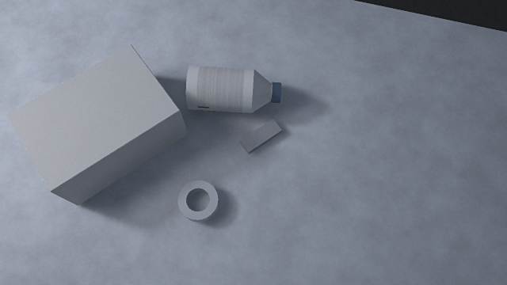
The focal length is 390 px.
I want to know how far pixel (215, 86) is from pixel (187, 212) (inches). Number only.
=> 7
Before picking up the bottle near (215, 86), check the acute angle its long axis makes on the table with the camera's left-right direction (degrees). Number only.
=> 3
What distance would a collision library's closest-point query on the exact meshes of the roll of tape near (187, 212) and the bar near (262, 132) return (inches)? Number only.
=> 3
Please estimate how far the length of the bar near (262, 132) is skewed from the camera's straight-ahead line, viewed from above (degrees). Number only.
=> 50
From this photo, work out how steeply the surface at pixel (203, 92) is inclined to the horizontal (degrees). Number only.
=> 38
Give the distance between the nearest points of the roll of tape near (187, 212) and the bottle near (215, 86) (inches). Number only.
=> 4
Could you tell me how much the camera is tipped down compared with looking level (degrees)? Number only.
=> 69
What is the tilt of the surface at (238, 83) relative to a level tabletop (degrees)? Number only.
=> 11
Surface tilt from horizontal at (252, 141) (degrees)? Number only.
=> 0
